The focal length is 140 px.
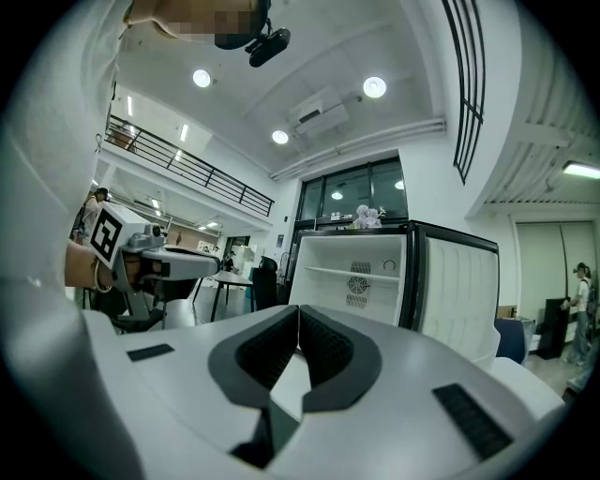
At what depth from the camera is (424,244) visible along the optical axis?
268 mm

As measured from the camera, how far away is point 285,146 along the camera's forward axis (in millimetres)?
4622

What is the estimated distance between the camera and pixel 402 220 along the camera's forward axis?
2864mm

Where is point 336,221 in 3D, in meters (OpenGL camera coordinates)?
(1.032, 0.455, -3.909)

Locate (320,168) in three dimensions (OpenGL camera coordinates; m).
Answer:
(0.702, 2.377, -4.516)

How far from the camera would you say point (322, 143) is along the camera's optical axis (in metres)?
4.30

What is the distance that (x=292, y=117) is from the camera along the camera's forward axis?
3510mm

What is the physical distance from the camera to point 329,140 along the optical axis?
4.10m

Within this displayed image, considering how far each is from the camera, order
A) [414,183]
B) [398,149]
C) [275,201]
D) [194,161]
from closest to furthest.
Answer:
[414,183]
[398,149]
[194,161]
[275,201]

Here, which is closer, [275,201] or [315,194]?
[315,194]

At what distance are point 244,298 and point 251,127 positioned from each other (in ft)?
17.46

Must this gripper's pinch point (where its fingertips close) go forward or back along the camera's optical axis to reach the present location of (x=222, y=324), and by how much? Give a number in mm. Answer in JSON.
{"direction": "back", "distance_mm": 39}

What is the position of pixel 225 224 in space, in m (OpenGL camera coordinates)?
(-3.012, 0.538, -5.348)

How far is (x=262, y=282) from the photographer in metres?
1.42

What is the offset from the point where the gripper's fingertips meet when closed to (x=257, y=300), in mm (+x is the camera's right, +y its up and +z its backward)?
(-413, -571, -1199)

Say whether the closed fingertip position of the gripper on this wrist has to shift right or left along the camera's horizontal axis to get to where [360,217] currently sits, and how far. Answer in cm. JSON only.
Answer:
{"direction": "right", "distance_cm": 24.0}

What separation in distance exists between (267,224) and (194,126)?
4430 millimetres

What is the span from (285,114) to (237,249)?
510.0 centimetres

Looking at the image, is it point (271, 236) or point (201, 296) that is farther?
point (271, 236)

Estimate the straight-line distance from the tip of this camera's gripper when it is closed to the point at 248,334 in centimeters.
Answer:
4.8

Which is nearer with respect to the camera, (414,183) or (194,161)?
(414,183)

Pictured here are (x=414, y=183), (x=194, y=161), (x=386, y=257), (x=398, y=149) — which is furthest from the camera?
(x=194, y=161)

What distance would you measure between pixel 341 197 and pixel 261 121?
3.56 metres

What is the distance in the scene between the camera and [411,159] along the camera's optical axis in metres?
2.68

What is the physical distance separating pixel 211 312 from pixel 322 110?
5.36m

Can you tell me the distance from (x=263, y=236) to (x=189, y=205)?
2872 millimetres

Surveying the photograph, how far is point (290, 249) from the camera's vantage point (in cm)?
467.0
